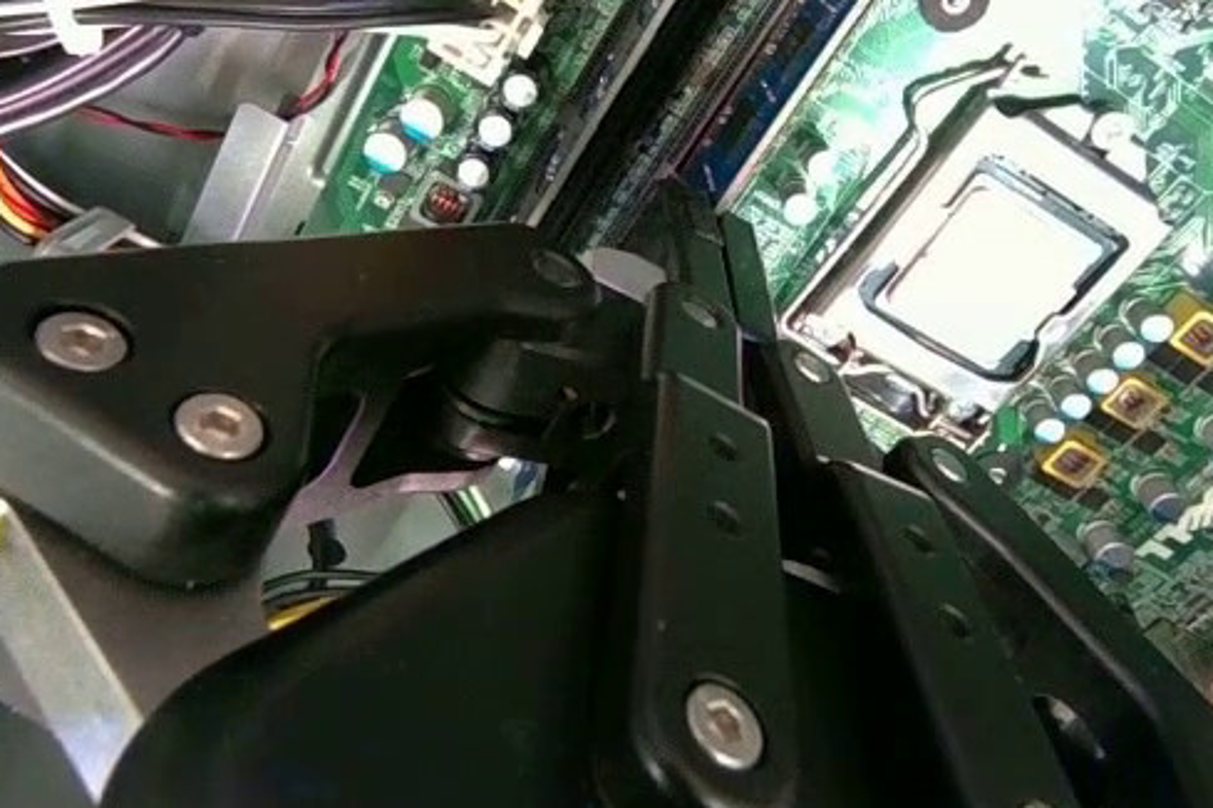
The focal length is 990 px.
Can you estimate how wide the processor socket seen at (1010,229) actually is?
A) 5.6 centimetres
B) 3.0 centimetres
=> A) 5.6 centimetres
Along the viewing direction, how far away is the processor socket seen at (1010,229)?
A) 39.7 centimetres
B) 4.0 centimetres
C) 18.5 centimetres
D) 8.6 centimetres
=> C) 18.5 centimetres
